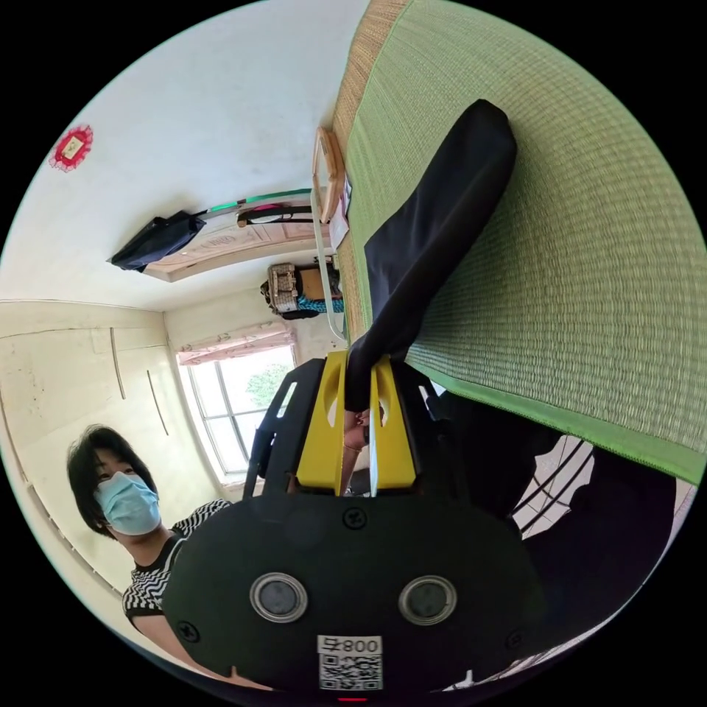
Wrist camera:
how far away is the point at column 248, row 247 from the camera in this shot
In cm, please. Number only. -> 189.9
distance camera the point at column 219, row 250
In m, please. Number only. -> 1.718
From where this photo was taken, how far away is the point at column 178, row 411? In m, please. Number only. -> 2.887
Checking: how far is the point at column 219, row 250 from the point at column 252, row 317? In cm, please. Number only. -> 144.9
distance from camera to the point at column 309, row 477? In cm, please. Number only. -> 6.0
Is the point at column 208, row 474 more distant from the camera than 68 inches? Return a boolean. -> true
